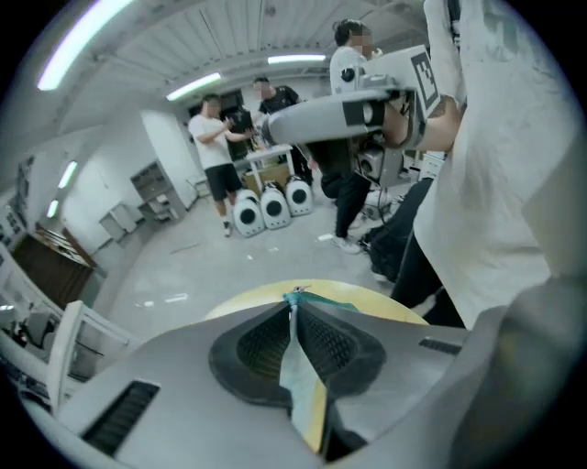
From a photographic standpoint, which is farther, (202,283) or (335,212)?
(335,212)

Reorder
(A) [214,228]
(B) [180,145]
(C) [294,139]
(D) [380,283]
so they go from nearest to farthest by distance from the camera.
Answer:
(C) [294,139], (D) [380,283], (A) [214,228], (B) [180,145]

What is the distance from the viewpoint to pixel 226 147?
1.479 m

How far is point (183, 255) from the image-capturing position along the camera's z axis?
5.463 ft

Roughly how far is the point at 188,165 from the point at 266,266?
3.624m

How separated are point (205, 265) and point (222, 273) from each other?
0.313 meters

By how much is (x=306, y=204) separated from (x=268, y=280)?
3.378 ft

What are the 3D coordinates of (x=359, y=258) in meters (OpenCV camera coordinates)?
(0.612, 0.222, 1.175)

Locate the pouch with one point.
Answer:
(298, 366)

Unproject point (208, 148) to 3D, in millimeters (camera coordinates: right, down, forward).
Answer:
(-980, -1005, 1330)

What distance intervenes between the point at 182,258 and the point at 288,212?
5.177 feet

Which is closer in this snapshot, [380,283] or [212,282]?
[380,283]

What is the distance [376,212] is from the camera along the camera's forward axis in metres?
1.408

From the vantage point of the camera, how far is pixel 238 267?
1.374 meters

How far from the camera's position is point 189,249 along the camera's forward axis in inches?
68.01

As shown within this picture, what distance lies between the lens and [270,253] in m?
1.442

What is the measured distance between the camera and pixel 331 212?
1.771 m

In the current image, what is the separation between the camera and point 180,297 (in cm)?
116.8
